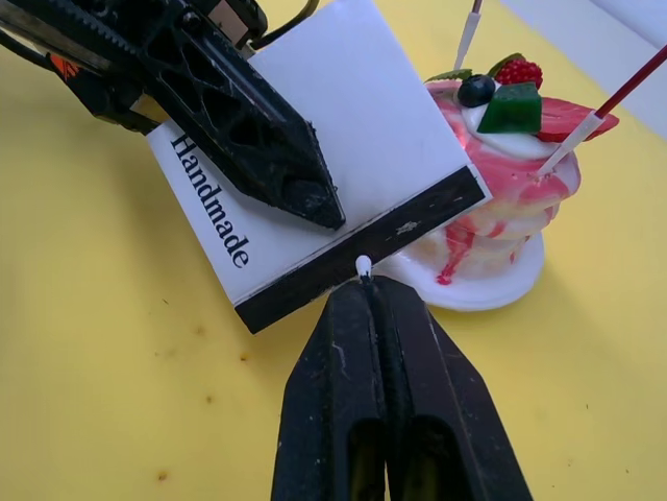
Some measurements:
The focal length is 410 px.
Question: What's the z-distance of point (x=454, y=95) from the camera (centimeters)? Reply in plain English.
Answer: Along the camera's viewing axis, point (x=454, y=95) is 17.8 centimeters out.

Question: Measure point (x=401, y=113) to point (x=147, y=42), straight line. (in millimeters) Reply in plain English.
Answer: The vector from point (x=401, y=113) to point (x=147, y=42) has a length of 78 millimeters.

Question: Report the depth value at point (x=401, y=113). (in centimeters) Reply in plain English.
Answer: In this image, the depth of point (x=401, y=113) is roughly 12.3 centimeters.

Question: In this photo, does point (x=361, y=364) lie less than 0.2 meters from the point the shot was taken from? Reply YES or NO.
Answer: YES.

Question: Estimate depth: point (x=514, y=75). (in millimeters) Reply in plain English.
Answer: The z-distance from the camera to point (x=514, y=75) is 177 millimeters.

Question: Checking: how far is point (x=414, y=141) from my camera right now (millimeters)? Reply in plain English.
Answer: Point (x=414, y=141) appears at a camera distance of 122 millimeters.

